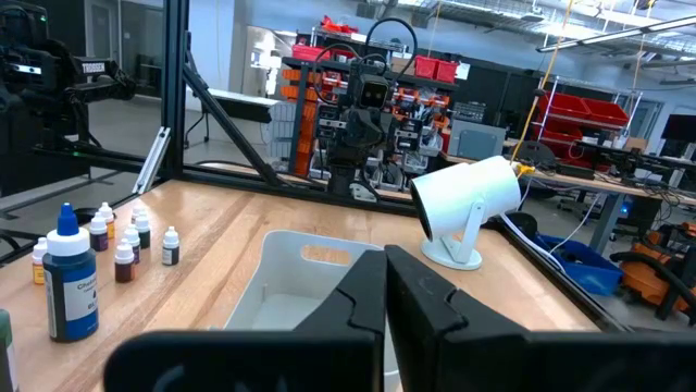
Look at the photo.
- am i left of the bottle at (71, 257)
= no
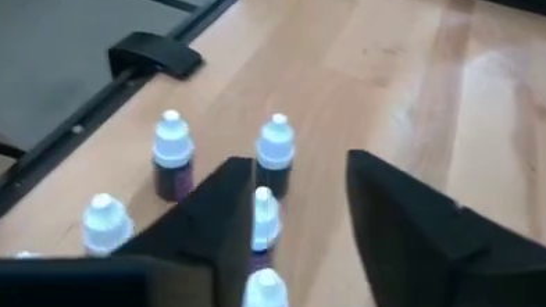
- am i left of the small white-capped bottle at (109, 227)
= no
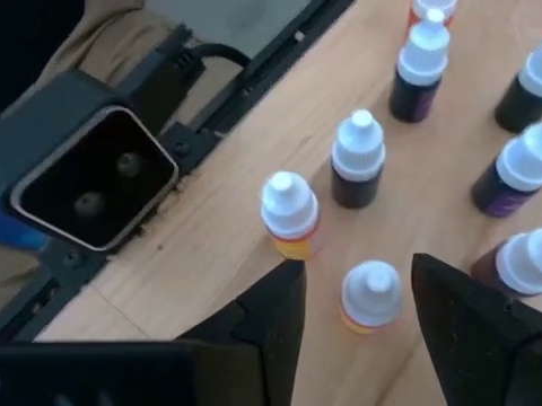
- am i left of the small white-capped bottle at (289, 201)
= no
